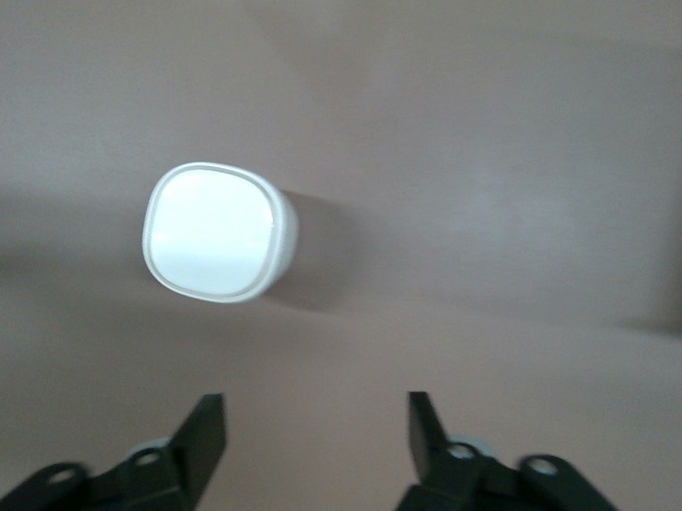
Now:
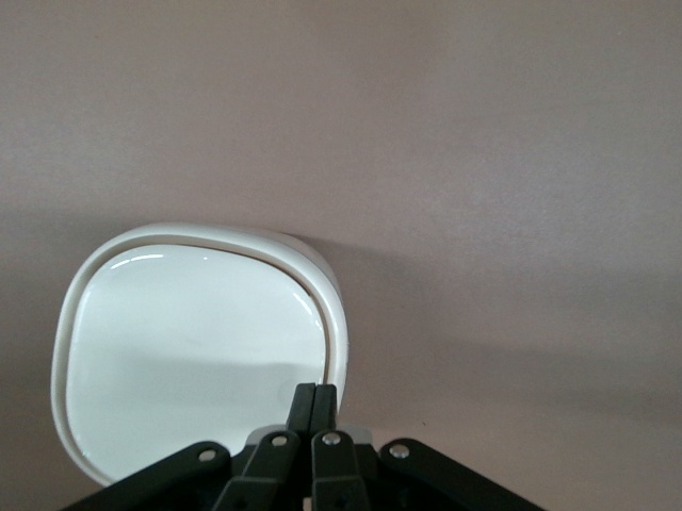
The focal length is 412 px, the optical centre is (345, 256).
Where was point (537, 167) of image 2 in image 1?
[422, 151]
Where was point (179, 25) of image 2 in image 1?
[215, 65]
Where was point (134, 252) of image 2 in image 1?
[188, 172]
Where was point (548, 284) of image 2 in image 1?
[429, 223]
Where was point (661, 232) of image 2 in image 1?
[498, 193]
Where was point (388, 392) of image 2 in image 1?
[329, 287]
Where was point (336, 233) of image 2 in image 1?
[300, 187]
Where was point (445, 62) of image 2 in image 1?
[367, 88]
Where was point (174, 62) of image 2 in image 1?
[211, 85]
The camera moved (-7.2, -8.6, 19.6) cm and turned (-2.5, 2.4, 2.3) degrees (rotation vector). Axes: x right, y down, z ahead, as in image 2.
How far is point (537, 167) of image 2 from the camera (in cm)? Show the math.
Same point in image 1: (422, 151)
Lens distortion: small
Corrected for the turn = (422, 151) rotated by (2.5, -2.4, -2.3) degrees = (400, 130)
Shift in x = 400 − 537 = -137 px
Pixels from centre = 400 − 345 = 55 px
Depth = (focal length × move right − pixels from centre × move ahead) ÷ shift = (412 × (-7.2) − 55 × 19.6) ÷ (-137) = (-2966.4 − 1078) ÷ (-137) = -4044.4 ÷ (-137) = 29.5 cm
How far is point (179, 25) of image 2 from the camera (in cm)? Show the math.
Same point in image 1: (215, 65)
Lens distortion: small
Corrected for the turn = (215, 65) rotated by (2.5, -2.4, -2.3) degrees = (184, 46)
Shift in y = 46 − 25 = 21 px
Pixels from centre = 46 − 256 = -210 px
Depth = (focal length × move down − pixels from centre × move ahead) ÷ shift = (412 × (-8.6) − (-210) × 19.6) ÷ 21 = (-3543.2 − (-4116)) ÷ 21 = 572.8 ÷ 21 = 27.3 cm
